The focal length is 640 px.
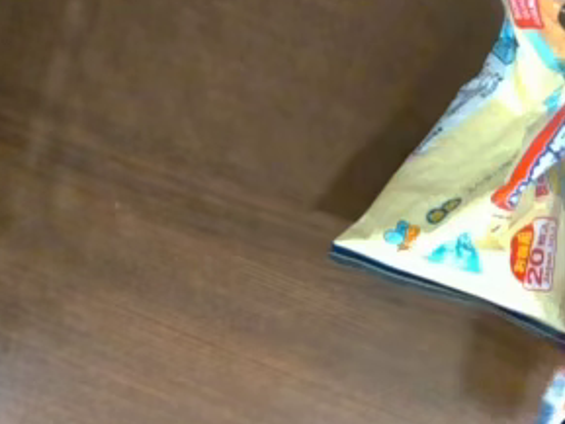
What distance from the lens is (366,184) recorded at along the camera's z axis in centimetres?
37.4

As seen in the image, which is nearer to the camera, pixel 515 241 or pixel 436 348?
pixel 515 241

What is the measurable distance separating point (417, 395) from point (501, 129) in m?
0.160

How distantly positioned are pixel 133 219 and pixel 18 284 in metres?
0.079

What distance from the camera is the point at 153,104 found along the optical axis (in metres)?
0.367

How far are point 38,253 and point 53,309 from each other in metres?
0.035

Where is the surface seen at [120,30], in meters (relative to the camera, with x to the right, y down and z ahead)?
(-0.094, -0.105, 0.366)

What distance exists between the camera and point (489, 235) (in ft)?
1.064

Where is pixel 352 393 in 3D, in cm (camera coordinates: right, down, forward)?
(4.1, 10.8, 37.6)

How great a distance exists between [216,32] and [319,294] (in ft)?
0.536

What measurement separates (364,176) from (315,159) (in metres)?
0.030

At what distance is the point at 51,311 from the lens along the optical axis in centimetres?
36.6

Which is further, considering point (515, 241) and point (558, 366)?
point (558, 366)

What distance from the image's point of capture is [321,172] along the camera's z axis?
0.373 m

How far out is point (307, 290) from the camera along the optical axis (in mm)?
373

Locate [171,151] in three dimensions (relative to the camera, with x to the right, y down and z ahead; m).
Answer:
(-0.065, -0.035, 0.368)

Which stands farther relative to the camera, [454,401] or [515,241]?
[454,401]

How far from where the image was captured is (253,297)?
0.372m

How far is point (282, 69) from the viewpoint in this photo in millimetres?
371

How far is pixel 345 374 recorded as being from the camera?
0.375m

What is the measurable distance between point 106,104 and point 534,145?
231mm
